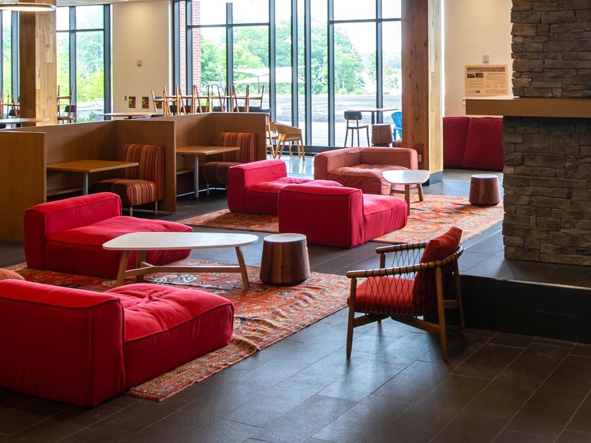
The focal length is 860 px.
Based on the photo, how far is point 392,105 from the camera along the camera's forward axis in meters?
16.6

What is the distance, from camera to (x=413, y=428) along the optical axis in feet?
12.7

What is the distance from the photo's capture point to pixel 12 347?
4.28 metres

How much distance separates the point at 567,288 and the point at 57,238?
13.1 ft

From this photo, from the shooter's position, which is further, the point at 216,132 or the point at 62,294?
the point at 216,132

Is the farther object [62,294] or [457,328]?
[457,328]

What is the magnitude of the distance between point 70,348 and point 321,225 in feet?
13.3

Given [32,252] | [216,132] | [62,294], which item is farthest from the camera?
[216,132]

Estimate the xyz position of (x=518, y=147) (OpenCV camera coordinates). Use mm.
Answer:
(1525, -508, 5902)

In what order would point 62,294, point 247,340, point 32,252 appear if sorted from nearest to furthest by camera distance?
point 62,294
point 247,340
point 32,252

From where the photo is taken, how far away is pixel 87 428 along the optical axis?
3893 millimetres

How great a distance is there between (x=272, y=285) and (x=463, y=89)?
9461 millimetres

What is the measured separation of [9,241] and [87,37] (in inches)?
503

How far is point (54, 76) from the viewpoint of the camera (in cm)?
1340

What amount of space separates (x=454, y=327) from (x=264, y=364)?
1.38 m

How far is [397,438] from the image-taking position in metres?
3.76

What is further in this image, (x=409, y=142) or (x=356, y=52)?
(x=356, y=52)

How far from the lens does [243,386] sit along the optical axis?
14.5ft

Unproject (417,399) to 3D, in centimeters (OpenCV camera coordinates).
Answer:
(60, 88, 423)

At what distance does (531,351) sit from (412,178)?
15.3ft

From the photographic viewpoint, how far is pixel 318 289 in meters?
6.33

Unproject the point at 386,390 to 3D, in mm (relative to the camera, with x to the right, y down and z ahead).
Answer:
(462, 857, 4365)

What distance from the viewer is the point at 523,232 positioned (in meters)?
5.94
